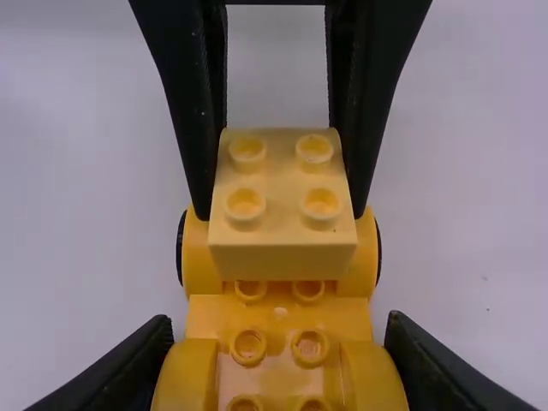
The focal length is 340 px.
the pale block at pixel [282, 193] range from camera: 3.0in.
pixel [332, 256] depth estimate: 2.9in.
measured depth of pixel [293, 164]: 3.2in.
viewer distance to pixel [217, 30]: 4.0in.
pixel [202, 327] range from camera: 3.5in.
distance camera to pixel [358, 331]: 3.5in.
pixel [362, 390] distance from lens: 2.9in.
